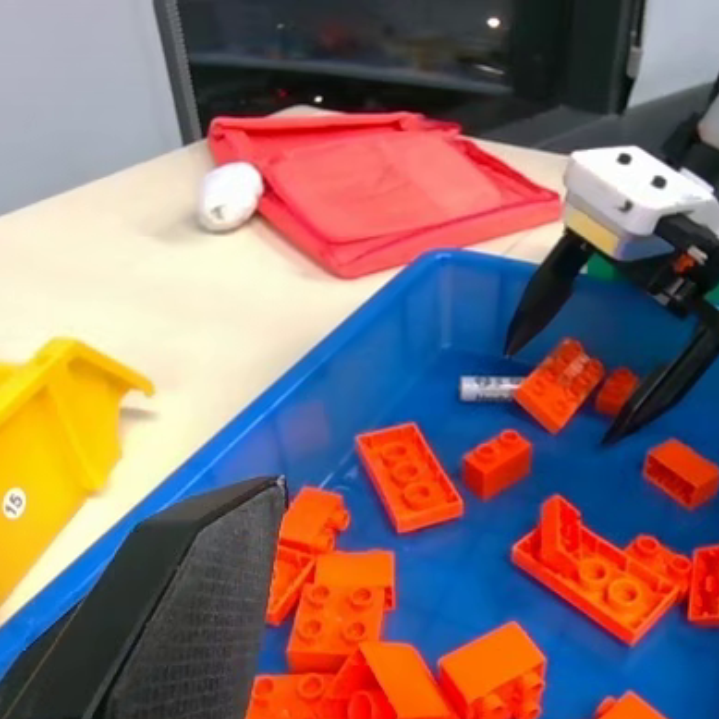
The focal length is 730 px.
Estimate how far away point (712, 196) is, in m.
0.285
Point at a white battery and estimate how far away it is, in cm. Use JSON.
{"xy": [479, 389], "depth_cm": 37.9}
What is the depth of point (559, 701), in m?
0.253
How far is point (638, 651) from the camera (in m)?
0.269
